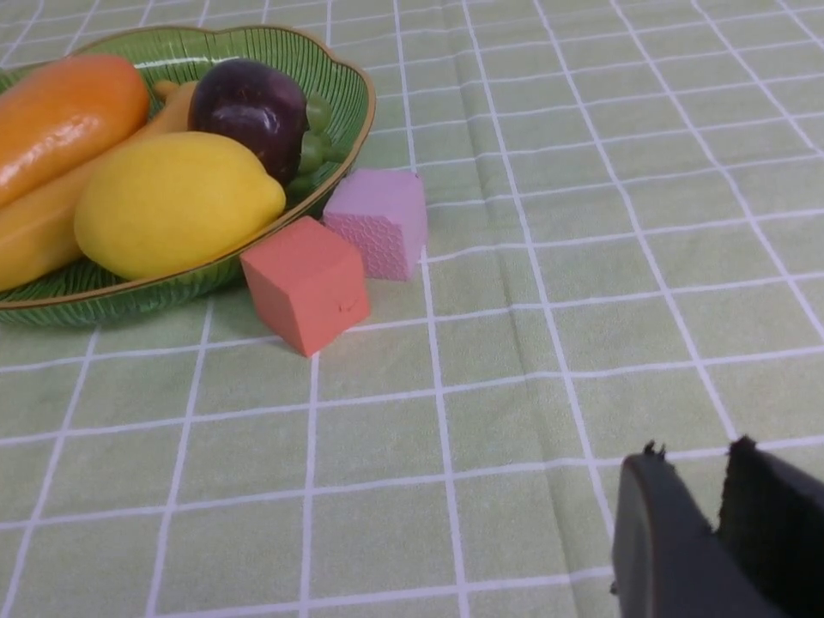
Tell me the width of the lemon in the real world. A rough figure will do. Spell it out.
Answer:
Five centimetres
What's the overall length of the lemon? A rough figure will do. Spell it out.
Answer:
Eight centimetres
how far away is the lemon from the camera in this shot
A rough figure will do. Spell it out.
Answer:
Thirty centimetres
